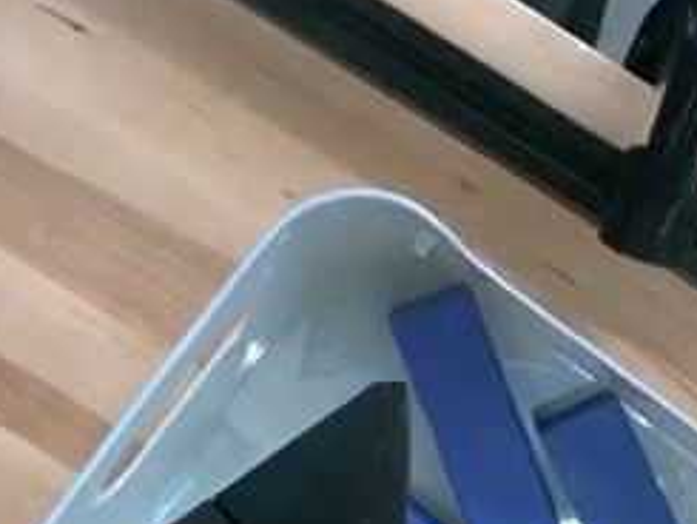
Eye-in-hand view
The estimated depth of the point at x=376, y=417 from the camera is 3.8 in.
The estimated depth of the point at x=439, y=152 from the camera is 10.9 in.
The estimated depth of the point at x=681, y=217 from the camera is 9.4 in.
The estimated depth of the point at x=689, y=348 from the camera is 10.6 in.
